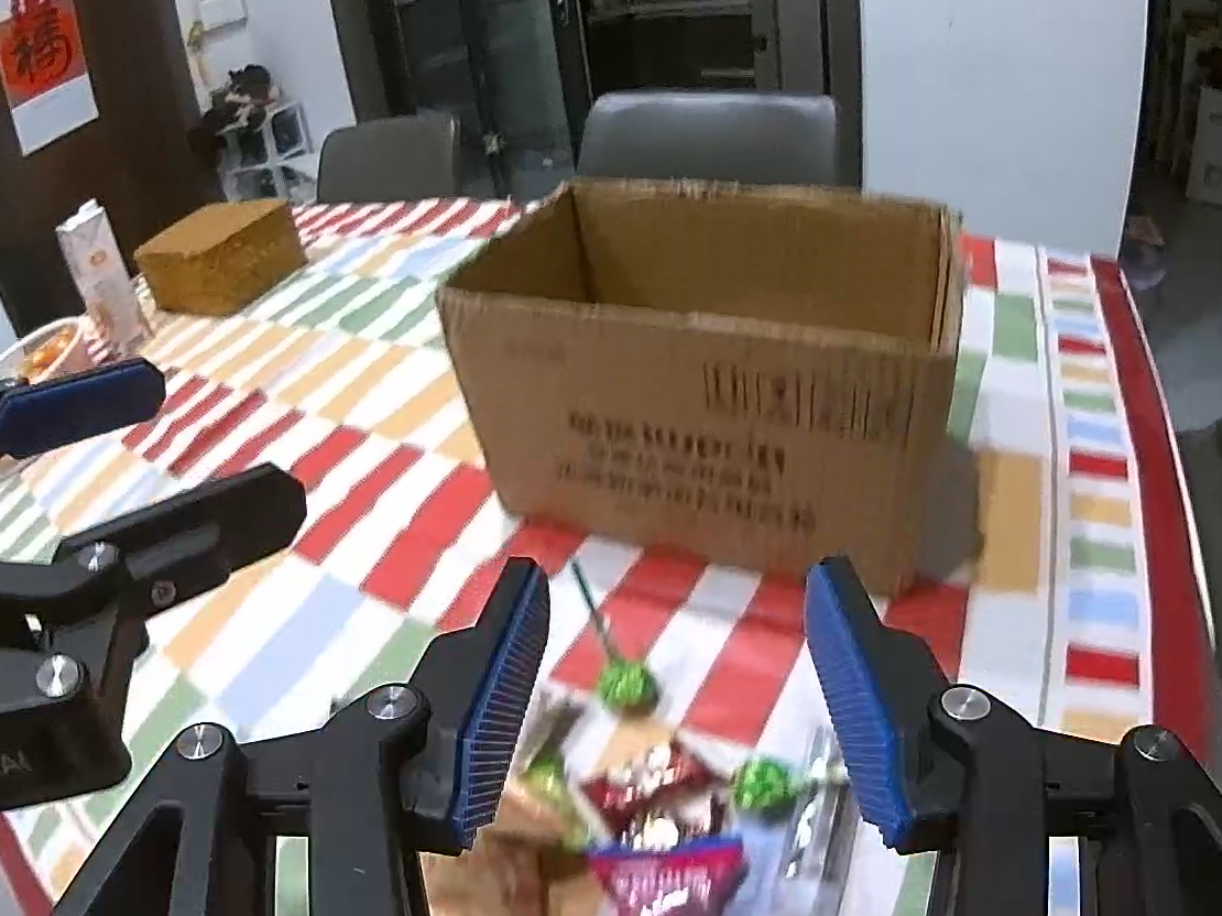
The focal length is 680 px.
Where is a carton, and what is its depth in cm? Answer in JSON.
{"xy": [712, 370], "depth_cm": 25.9}
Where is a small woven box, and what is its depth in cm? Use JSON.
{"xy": [224, 255], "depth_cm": 66.2}
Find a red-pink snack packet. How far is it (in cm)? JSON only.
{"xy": [669, 896], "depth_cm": 18.6}
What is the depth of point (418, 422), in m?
0.472
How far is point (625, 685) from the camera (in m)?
0.269
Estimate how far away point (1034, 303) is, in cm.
52.3
